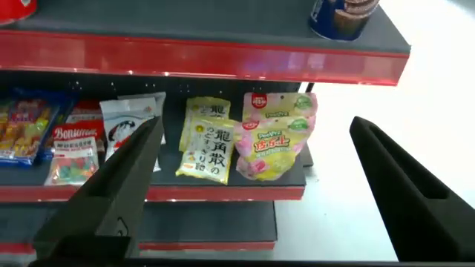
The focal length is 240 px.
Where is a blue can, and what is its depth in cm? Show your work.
Position in the image: (338, 15)
Edges: (309, 20), (367, 20)
Span in the image = 367 - 309 = 58 px
Physical span ≈ 6.2 cm
Distance = focal length · physical span / span in the image = 240 · 6.2 / 58 = 25.7 cm
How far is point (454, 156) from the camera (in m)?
1.498
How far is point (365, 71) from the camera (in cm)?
29.2
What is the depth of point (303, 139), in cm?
55.4
